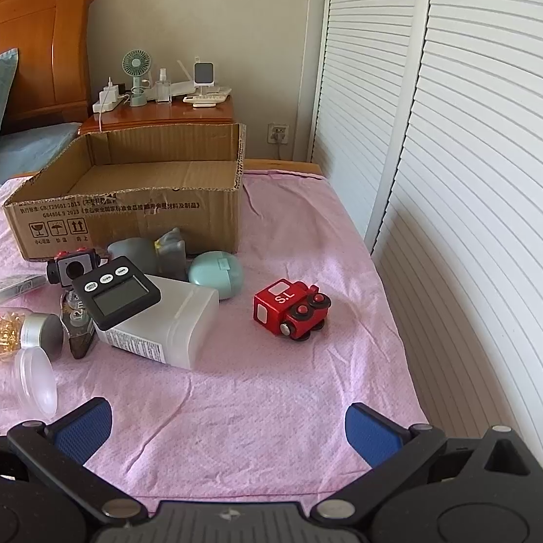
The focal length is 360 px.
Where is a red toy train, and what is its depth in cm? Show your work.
Pixel: (291, 309)
Endpoints: (254, 297), (325, 319)
Size in pixels = √((325 - 254)² + (319 - 297)²) = 74 px
Actual size ≈ 6.3 cm
Distance from the camera = focal length · actual size / size in pixels = 360 · 6.3 / 74 = 30.6 cm
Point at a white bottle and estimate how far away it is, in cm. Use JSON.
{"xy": [169, 333], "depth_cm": 25.5}
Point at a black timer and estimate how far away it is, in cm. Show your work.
Pixel: (115, 291)
Endpoints: (85, 307), (145, 274)
Size in pixels = √((145 - 85)² + (307 - 274)²) = 68 px
Actual size ≈ 5.2 cm
Distance from the camera = focal length · actual size / size in pixels = 360 · 5.2 / 68 = 27.5 cm
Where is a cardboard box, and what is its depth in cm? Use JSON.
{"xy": [156, 192], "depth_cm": 31.7}
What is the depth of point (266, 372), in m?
0.278
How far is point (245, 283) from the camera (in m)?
0.349
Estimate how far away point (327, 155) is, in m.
1.163
